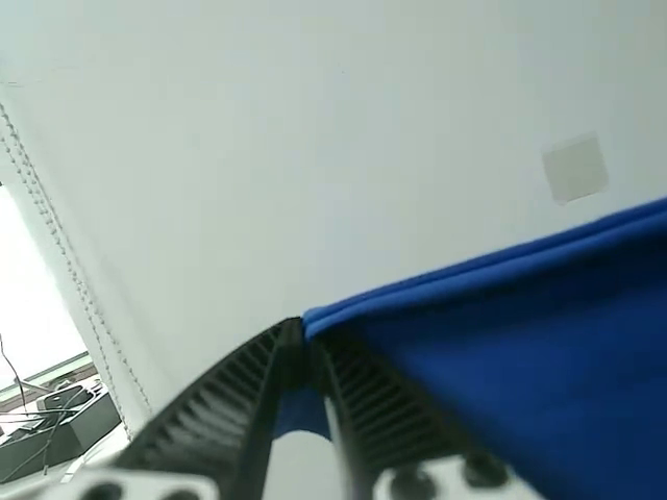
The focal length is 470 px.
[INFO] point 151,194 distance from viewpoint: 21.9 in.
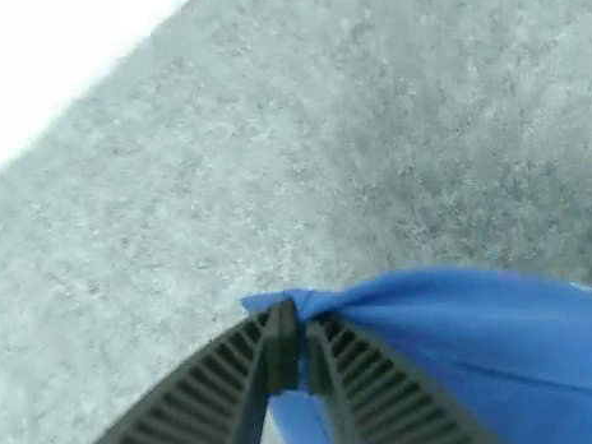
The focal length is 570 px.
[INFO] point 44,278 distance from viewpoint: 13.3 in.
